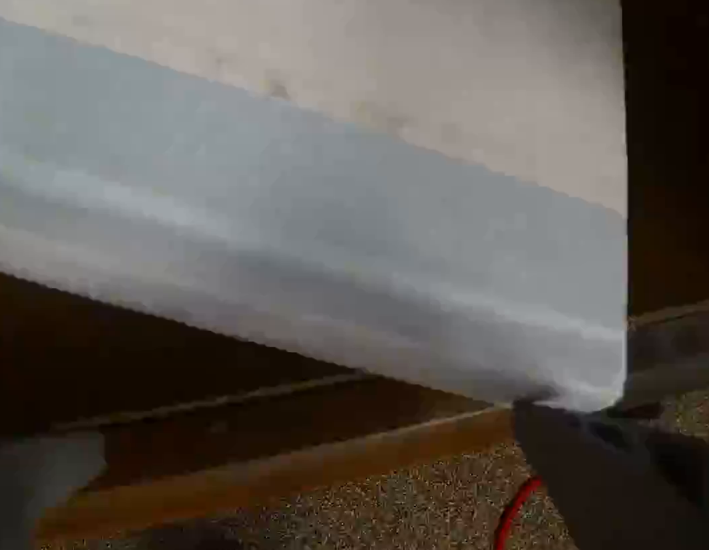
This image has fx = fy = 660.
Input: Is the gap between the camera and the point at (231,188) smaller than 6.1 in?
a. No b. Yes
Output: b
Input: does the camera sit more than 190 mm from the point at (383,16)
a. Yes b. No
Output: b
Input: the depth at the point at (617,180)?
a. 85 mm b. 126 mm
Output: b
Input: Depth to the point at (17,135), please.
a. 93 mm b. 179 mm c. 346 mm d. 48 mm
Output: a
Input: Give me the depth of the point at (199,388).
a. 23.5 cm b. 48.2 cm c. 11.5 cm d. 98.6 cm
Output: c
